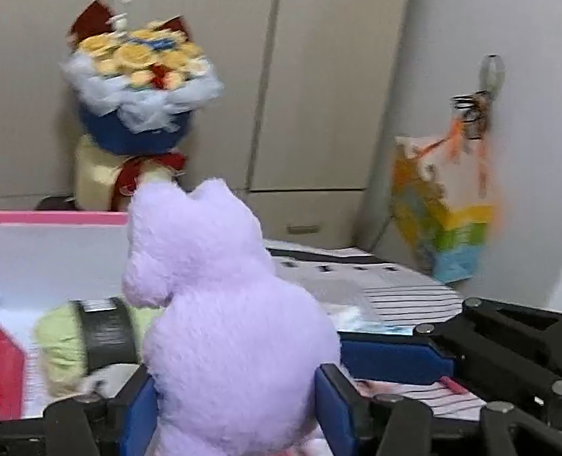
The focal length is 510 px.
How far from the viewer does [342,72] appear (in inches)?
46.30

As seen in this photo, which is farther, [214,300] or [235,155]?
[235,155]

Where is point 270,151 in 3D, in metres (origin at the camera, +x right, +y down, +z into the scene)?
(-0.024, -0.184, 1.200)

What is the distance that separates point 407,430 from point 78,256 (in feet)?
1.27

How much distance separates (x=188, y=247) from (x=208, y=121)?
97.5 cm

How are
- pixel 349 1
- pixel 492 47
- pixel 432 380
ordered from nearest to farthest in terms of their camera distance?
pixel 432 380 < pixel 492 47 < pixel 349 1

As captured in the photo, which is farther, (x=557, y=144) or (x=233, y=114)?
(x=233, y=114)

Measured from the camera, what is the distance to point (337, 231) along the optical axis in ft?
4.62

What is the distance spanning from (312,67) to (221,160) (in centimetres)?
30.5

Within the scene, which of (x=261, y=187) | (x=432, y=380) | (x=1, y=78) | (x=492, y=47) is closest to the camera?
(x=432, y=380)

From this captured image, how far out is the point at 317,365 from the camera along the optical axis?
15.3 cm

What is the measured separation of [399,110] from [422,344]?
3.829 feet

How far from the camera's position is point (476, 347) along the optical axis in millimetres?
167

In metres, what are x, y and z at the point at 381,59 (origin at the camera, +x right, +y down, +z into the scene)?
(0.256, -0.423, 1.204)

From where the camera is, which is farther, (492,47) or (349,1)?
(349,1)

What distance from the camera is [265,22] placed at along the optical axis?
1.04 meters

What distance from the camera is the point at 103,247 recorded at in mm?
423

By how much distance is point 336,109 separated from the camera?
4.006 feet

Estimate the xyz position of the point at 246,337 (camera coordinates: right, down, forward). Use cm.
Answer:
(-1.0, 3.3, 14.8)

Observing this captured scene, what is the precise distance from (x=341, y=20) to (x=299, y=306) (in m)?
1.09

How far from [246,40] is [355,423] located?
1.05 metres

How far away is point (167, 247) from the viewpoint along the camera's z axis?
165 mm

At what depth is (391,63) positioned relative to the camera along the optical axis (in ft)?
4.01
